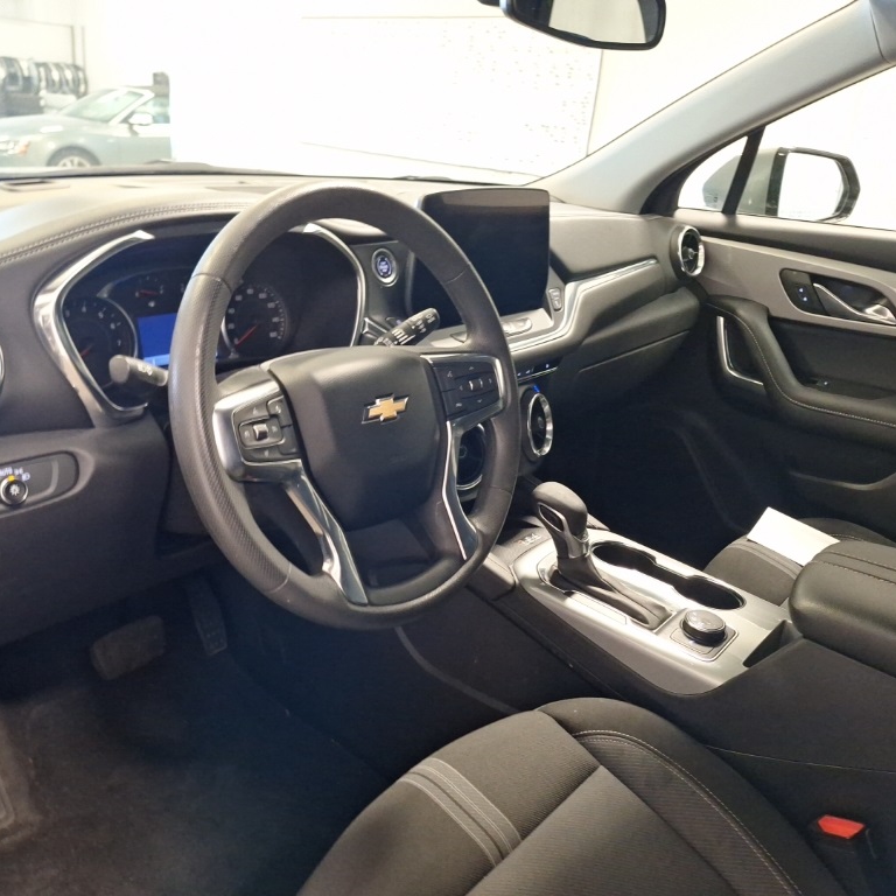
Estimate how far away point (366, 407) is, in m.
0.647
